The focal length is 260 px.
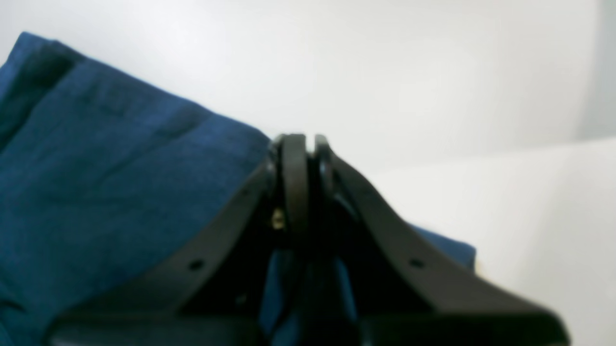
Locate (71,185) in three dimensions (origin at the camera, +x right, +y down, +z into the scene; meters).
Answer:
(-0.110, 0.006, 0.121)

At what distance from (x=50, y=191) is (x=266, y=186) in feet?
0.361

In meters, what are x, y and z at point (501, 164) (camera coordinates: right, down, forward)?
(0.085, -0.004, 0.116)

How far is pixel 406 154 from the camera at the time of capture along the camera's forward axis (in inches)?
4.64

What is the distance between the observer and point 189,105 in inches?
4.74

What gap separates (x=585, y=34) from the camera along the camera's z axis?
0.377 ft

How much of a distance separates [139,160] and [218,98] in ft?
0.153

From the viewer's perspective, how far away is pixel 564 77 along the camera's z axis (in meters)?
0.115

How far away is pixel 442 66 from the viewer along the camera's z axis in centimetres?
11.7

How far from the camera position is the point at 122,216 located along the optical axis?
4.73 inches

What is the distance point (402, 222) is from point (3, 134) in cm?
18.2

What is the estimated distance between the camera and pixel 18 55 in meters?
0.121

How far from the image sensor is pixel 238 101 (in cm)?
12.0

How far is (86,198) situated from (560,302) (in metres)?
0.221

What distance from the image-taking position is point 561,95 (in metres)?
0.116

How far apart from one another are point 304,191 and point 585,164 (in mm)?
126

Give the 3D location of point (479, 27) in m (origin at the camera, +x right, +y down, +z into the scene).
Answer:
(0.076, -0.065, 0.116)

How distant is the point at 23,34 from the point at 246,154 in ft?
0.399
